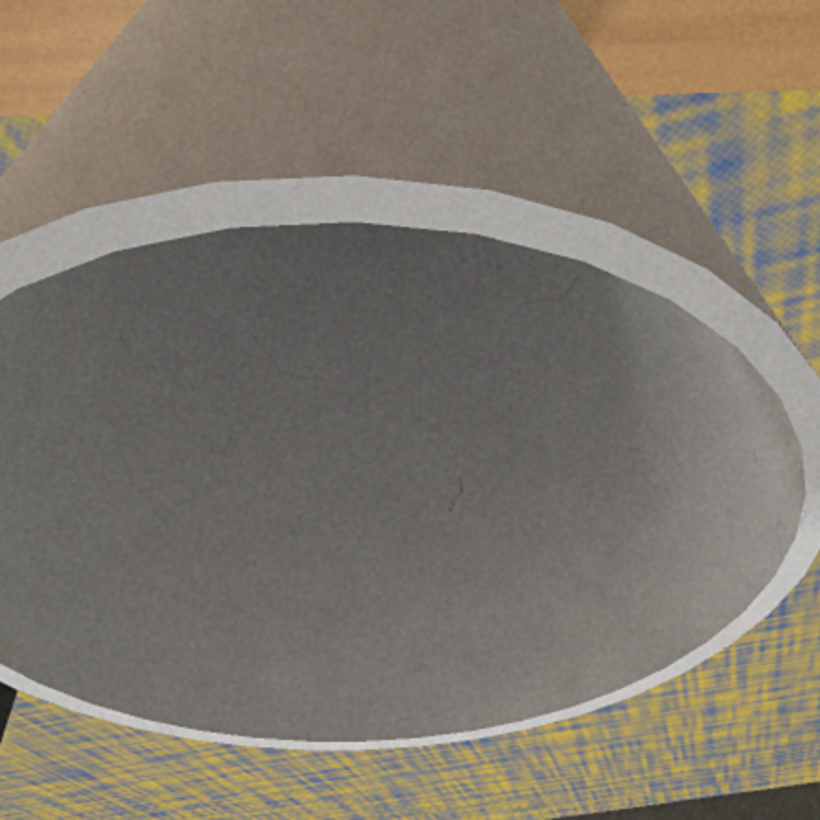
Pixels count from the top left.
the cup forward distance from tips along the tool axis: 30 mm
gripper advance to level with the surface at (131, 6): 73 mm
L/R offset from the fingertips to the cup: 16 mm left
